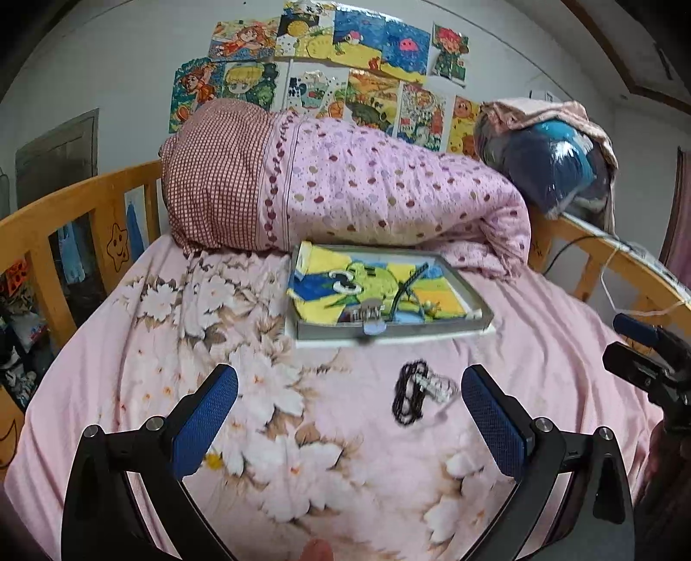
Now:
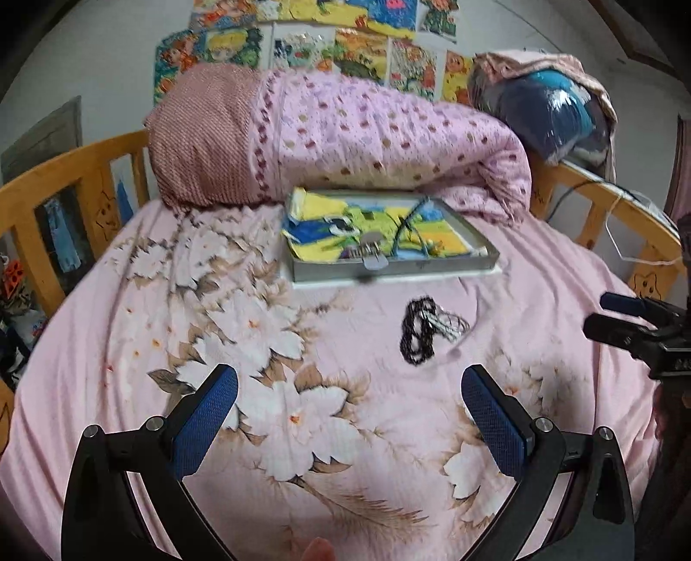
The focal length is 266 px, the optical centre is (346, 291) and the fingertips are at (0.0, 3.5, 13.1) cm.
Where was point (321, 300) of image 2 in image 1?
[322, 361]
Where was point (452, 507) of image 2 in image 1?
[429, 549]
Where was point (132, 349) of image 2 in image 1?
[143, 392]
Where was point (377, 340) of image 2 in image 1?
[371, 402]
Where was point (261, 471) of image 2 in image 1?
[263, 512]
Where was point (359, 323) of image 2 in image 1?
[355, 385]
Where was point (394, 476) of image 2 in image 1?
[379, 522]
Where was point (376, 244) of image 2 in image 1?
[376, 309]
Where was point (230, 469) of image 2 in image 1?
[236, 509]
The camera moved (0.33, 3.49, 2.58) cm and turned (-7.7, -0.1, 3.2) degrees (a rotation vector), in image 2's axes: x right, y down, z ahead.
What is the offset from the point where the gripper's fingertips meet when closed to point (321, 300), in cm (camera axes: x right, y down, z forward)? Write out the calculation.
In image 1: (322, 361)
Lens distortion: too large to triangulate
Estimated depth ≈ 32.1 cm
Right of the camera = (x − centre x) × depth ÷ focal length = (321 − 346) × 32.1 ÷ 266 = -3.0 cm
Down from the camera = (y − centre y) × depth ÷ focal length = (300 − 291) × 32.1 ÷ 266 = 1.1 cm
From the fingertips = (right, down, depth) − fingertips = (-3.0, 1.1, 32.1) − (0.0, 3.5, 13.1) = (-3.0, -2.4, 19.0) cm
Between the fingers? no
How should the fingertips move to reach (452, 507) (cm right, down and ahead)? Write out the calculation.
In image 1: (429, 549)
Lens distortion: too large to triangulate
Estimated depth ≈ 13.7 cm
Right of the camera ≈ 7.9 cm
Down from the camera ≈ 16.2 cm
From the fingertips = (right, down, depth) − fingertips = (7.9, 16.2, 13.7) − (0.0, 3.5, 13.1) = (7.9, 12.7, 0.6) cm
Between the fingers? no
